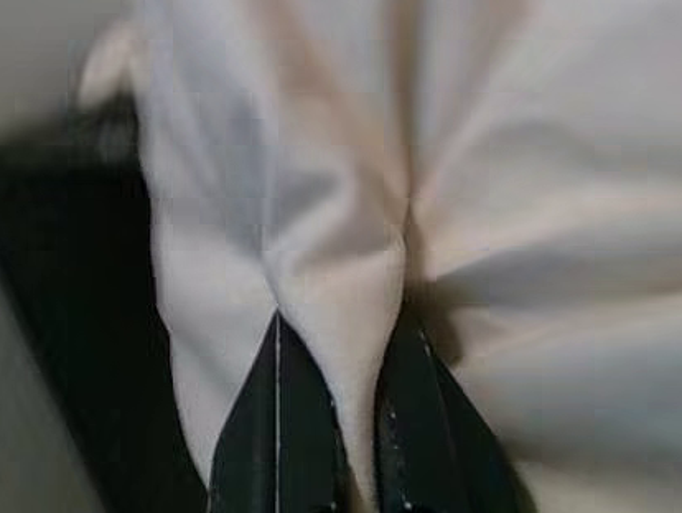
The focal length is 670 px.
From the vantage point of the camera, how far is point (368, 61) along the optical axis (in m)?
0.105

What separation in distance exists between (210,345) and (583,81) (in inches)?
3.06

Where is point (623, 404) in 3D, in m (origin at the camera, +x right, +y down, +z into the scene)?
(0.033, 0.017, 0.083)

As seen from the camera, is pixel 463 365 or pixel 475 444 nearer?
pixel 475 444

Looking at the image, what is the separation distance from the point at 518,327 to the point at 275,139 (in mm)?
43

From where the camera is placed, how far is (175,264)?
0.133m

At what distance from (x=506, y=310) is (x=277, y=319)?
0.104ft

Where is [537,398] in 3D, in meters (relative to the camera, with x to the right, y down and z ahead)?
(0.025, 0.018, 0.088)

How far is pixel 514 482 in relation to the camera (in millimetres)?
84

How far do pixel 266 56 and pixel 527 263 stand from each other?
0.159ft

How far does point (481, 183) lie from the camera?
99 millimetres

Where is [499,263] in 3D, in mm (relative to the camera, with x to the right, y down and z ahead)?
(21, 1, 92)

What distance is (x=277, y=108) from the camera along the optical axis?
0.318ft

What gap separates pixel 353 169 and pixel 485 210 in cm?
2.0

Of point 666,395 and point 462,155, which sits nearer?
point 666,395

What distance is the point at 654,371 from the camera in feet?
0.263

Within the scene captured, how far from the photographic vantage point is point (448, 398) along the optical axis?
7.8cm

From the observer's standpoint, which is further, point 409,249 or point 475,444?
point 409,249

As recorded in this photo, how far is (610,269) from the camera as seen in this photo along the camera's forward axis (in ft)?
0.286

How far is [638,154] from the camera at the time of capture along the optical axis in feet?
0.307
